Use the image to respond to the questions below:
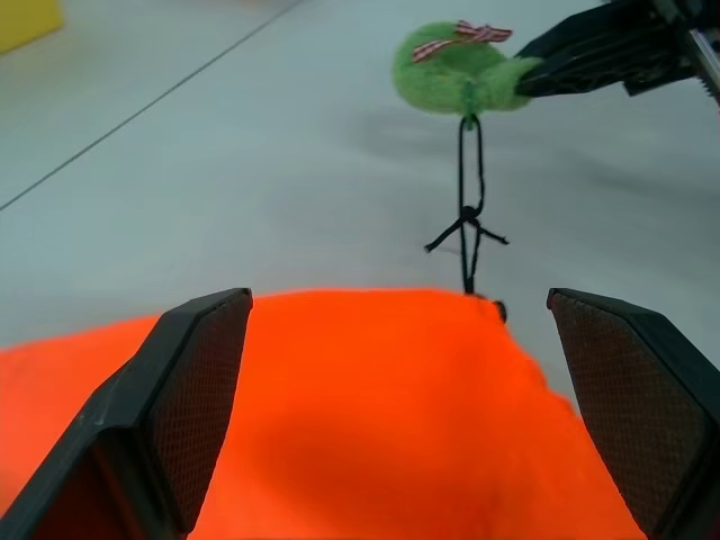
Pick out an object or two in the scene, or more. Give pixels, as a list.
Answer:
- orange fabric (338, 415)

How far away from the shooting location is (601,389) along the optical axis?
0.083 m

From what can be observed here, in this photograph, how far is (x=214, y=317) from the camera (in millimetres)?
81

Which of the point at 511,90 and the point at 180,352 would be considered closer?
the point at 180,352

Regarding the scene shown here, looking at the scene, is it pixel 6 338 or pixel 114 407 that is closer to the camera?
pixel 114 407

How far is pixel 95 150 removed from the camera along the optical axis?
24.3cm

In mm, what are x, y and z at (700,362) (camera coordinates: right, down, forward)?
(50, 14, 65)

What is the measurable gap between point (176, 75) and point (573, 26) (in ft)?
0.794

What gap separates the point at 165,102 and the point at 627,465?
11.66 inches

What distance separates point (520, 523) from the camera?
0.128 meters

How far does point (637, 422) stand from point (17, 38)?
0.408 m

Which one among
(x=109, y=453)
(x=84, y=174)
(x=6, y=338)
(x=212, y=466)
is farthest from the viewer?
(x=84, y=174)

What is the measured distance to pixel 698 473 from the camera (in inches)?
2.39

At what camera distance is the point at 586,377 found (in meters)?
0.089

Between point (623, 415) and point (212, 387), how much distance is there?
71 mm

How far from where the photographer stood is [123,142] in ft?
0.819

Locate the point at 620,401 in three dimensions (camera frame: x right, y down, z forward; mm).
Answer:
(45, 23, 76)

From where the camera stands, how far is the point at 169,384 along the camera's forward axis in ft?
0.207
